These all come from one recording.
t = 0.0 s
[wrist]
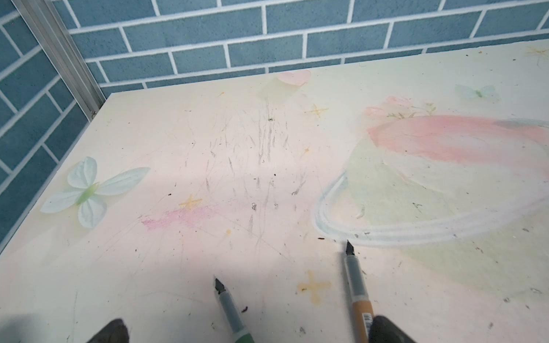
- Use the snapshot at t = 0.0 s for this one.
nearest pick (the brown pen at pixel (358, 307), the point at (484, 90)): the brown pen at pixel (358, 307)
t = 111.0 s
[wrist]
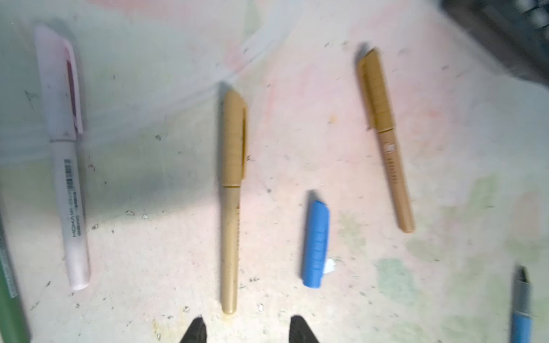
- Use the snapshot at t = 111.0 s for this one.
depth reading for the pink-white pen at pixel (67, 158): 12.8 centimeters
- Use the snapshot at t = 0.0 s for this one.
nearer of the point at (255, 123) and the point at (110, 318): the point at (110, 318)
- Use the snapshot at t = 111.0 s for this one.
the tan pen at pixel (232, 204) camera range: 16.1 centimeters
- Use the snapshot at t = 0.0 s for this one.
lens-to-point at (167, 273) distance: 19.1 centimeters
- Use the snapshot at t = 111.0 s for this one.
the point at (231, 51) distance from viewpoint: 17.3 centimeters
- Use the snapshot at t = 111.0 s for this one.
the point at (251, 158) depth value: 17.7 centimeters
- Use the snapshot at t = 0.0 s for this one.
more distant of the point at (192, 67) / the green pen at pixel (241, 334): the point at (192, 67)
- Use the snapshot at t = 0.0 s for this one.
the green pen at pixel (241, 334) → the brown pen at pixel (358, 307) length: 7.9 centimeters
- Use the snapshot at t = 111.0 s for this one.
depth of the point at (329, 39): 20.1 centimeters
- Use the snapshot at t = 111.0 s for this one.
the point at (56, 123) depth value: 12.6 centimeters
